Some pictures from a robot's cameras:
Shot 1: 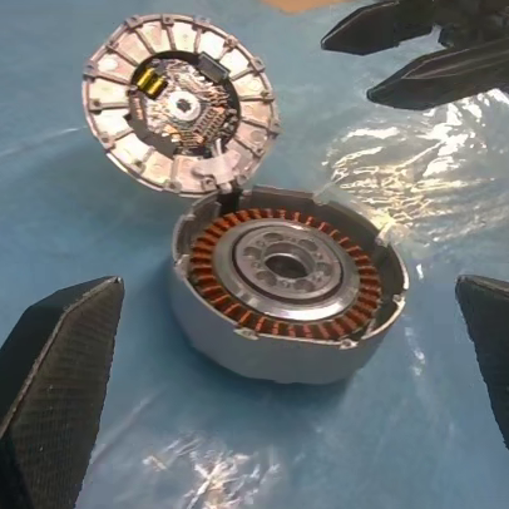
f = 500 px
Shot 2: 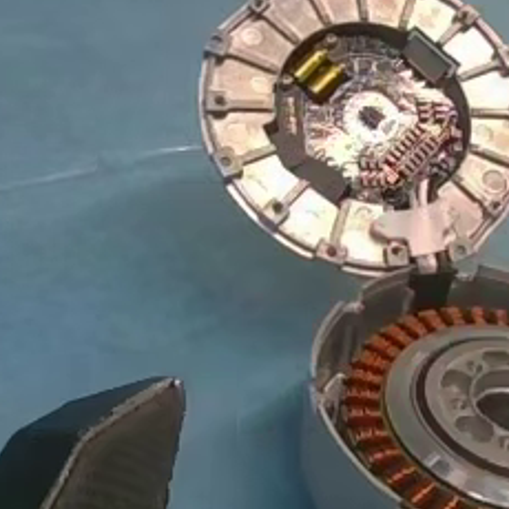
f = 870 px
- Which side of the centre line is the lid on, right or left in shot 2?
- Right
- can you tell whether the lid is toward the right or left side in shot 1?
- Left
